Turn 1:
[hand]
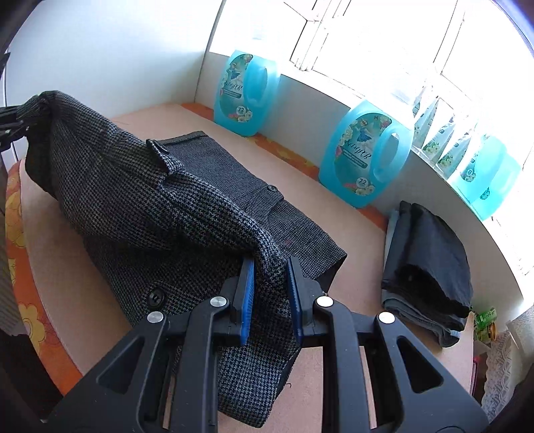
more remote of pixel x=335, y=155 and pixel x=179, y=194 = pixel x=335, y=155
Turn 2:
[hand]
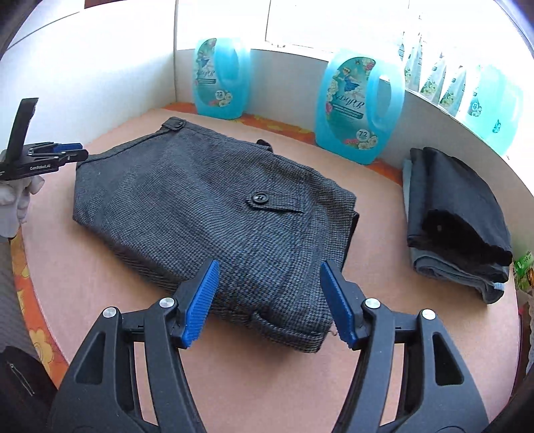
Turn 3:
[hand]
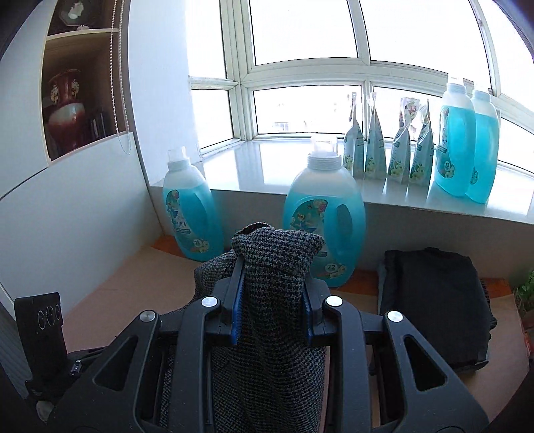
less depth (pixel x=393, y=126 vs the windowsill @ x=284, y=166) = the windowsill @ x=284, y=166
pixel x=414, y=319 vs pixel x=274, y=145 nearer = pixel x=414, y=319
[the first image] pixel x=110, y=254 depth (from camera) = 12.8 cm
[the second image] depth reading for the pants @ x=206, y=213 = 21.1 cm
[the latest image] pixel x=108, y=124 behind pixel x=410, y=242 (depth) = 14.5 cm
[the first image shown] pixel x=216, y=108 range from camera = 50.5 cm
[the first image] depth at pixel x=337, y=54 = 91.4 cm
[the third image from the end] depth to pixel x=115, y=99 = 37.3 cm
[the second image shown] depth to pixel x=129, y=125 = 43.2 cm
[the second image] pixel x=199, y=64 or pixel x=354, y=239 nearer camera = pixel x=354, y=239
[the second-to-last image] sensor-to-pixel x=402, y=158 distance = 37.8 cm
